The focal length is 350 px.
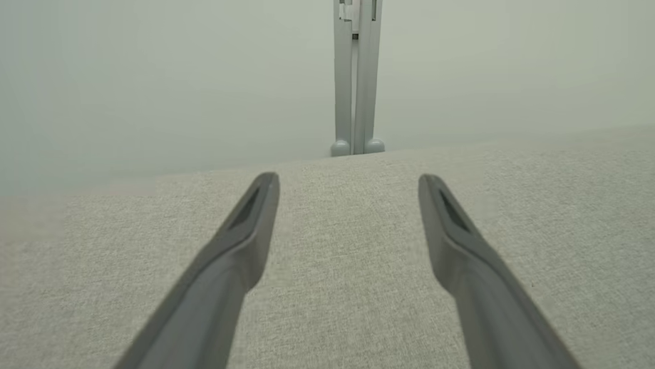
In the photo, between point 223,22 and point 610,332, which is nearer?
point 610,332

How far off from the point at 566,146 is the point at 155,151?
644mm

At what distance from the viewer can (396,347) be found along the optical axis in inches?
7.44

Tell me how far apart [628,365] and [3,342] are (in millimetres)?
344

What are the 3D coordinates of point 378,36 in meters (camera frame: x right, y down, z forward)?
(0.091, -0.257, 0.588)

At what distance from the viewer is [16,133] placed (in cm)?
57.9

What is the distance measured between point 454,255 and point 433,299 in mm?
148

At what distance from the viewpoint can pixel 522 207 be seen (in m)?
0.286

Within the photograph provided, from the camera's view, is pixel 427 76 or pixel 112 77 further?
pixel 427 76

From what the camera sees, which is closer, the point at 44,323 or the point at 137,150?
the point at 44,323

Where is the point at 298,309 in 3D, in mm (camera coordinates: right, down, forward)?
(-16, 74, 211)

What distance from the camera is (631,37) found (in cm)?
65.9

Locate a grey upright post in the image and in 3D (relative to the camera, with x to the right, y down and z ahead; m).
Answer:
(358, 36), at (0.055, -0.258, 0.587)

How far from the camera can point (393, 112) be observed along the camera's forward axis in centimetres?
67.0

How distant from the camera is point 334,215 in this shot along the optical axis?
11.21 inches

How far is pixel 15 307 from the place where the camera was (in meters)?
0.220

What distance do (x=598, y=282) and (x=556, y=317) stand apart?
0.048m

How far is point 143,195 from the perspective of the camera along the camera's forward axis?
325 mm
